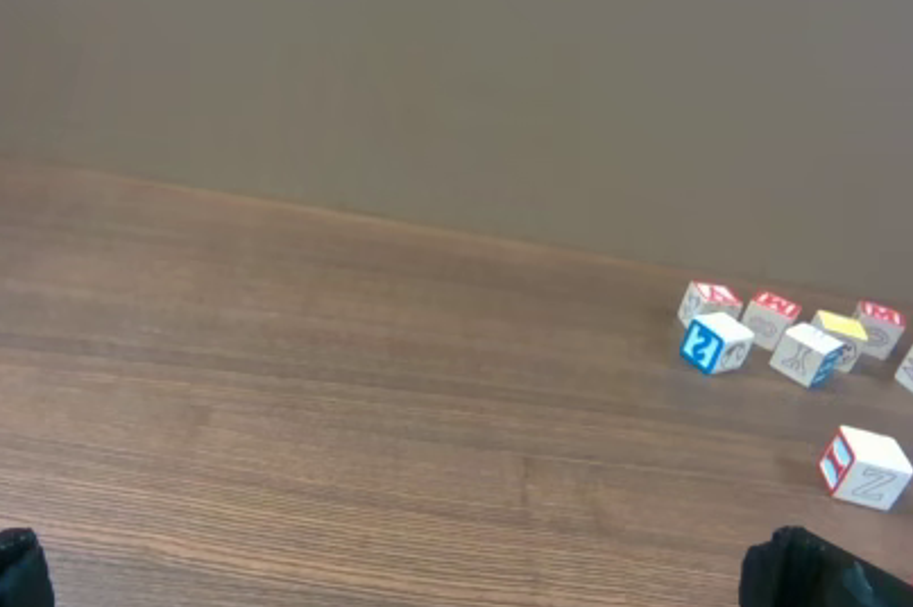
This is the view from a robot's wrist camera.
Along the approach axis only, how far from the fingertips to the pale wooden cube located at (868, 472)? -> I'd say 239 mm.
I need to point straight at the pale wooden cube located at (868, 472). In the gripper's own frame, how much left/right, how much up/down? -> Move 243 mm to the right and 177 mm down.
